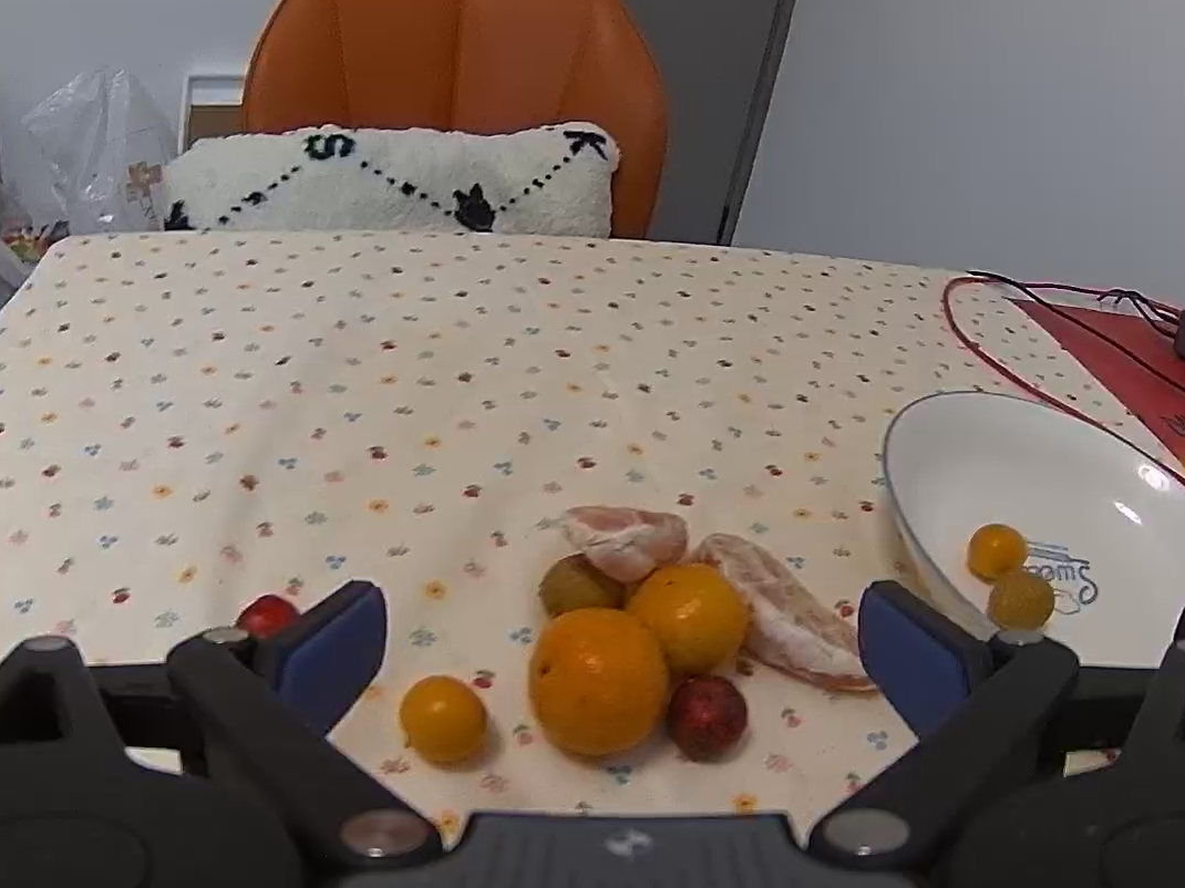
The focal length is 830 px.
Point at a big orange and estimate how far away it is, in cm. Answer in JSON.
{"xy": [596, 679], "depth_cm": 21.8}
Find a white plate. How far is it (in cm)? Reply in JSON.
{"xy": [1125, 544], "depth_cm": 35.7}
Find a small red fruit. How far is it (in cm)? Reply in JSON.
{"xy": [707, 713], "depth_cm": 23.1}
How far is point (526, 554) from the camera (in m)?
0.298
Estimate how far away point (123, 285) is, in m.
0.394
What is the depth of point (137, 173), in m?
1.382
